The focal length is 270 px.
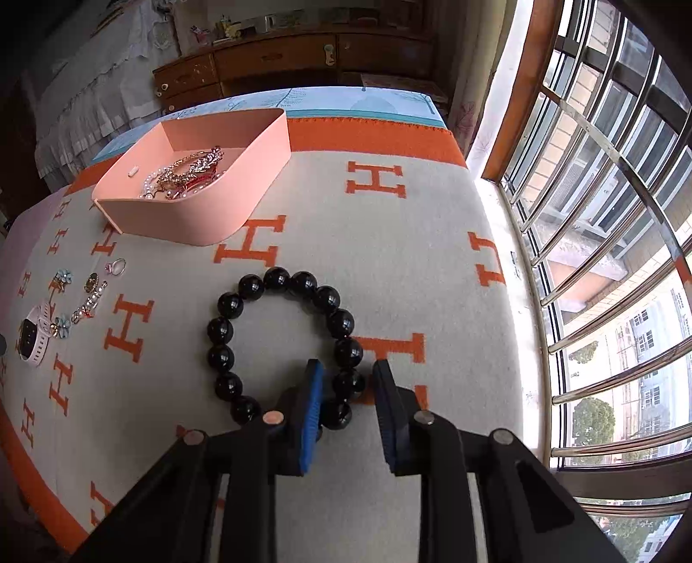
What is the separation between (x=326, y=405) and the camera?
112 mm

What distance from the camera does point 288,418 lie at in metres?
0.079

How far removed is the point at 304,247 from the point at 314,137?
0.144 m

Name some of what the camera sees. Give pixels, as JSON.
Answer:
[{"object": "black bead bracelet", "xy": [277, 277]}]

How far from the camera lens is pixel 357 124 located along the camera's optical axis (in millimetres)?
242

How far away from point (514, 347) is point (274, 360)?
136 millimetres

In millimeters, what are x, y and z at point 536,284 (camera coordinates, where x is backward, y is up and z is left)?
(-539, 34, -474)

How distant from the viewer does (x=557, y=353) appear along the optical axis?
1.493 ft

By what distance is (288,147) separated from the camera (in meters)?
0.199

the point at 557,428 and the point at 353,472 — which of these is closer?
the point at 353,472

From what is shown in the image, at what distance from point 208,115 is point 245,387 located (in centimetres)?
25.0

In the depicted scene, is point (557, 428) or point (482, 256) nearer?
point (482, 256)

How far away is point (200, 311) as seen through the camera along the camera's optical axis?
5.65 inches

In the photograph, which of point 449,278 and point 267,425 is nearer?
point 267,425

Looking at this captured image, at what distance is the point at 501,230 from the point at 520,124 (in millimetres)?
350

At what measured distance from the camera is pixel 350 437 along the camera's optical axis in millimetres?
114

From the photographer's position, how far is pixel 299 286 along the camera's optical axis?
139 mm

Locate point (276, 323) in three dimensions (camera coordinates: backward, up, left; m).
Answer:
(-0.140, -0.014, 0.039)
